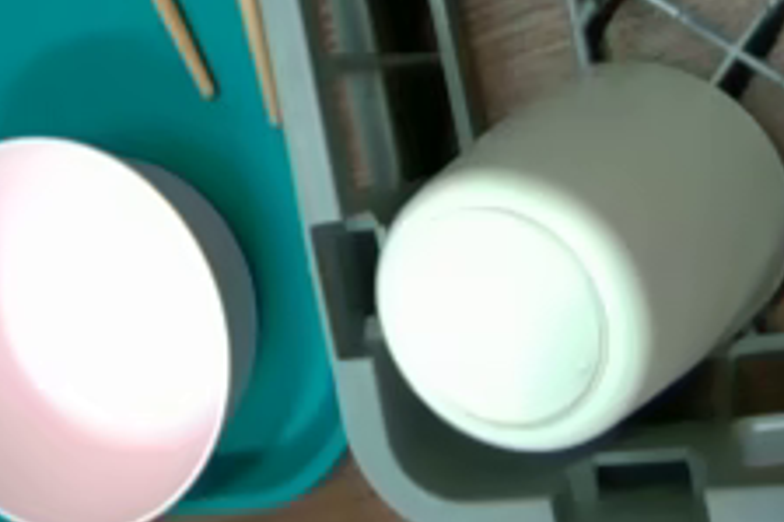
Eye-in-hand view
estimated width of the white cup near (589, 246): 0.058 m
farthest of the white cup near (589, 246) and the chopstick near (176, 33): the chopstick
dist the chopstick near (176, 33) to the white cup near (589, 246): 0.186 m
